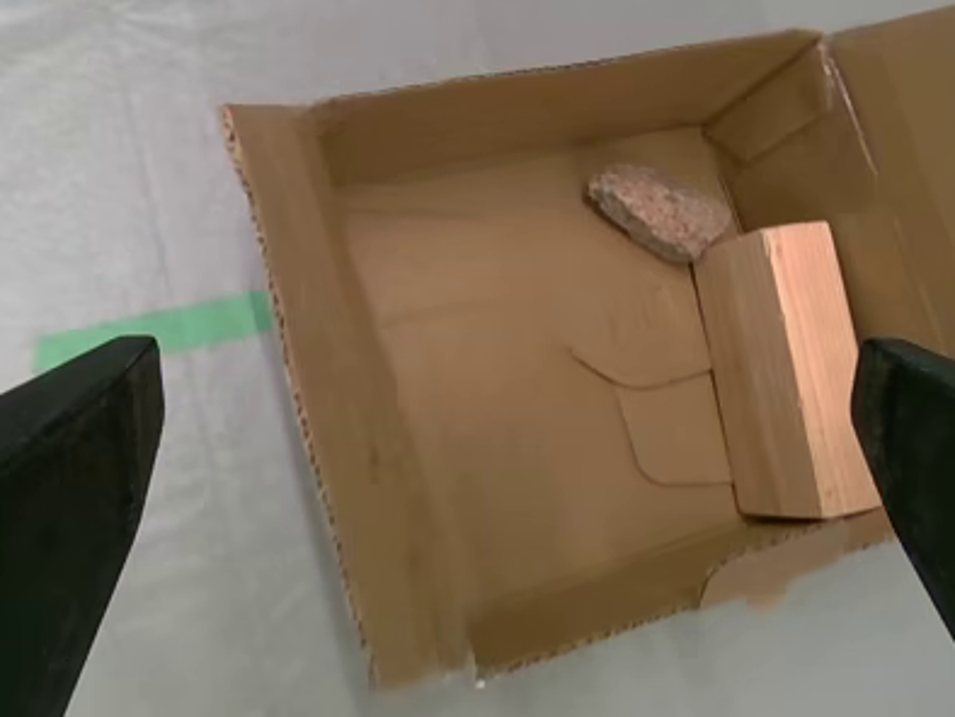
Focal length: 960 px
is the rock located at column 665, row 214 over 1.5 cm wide Yes
